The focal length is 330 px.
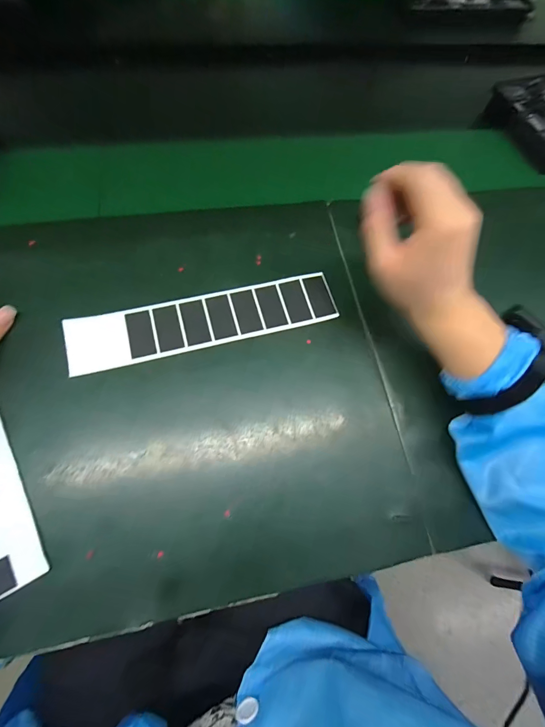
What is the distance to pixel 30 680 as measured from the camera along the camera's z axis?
1.238ft

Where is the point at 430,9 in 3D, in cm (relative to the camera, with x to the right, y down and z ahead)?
(28.3, -63.5, 59.4)

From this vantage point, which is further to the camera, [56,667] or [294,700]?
[56,667]

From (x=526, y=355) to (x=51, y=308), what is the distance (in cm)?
43.6

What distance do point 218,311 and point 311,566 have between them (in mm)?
249

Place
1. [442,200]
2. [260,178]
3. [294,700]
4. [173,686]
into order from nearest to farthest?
[442,200]
[294,700]
[173,686]
[260,178]

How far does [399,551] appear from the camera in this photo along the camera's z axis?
0.282 meters

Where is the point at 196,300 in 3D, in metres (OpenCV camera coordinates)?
(-0.080, -0.067, 0.346)

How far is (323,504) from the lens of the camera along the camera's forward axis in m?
0.286

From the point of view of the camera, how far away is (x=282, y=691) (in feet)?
0.928

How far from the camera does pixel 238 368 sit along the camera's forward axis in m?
0.323

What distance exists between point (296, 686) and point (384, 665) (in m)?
0.099

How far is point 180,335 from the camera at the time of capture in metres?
0.332

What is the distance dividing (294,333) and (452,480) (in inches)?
7.95

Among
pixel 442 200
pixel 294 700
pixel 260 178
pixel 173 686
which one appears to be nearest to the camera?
pixel 442 200

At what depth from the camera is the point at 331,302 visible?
1.170ft

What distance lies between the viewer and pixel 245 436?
30.3 cm

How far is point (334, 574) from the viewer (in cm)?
26.9

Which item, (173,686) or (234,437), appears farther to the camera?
(173,686)

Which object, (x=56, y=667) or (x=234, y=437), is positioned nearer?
(x=234, y=437)

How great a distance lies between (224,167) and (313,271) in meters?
0.277

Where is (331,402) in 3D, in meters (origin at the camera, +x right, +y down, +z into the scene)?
(0.059, 0.038, 0.327)

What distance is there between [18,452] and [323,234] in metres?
0.370
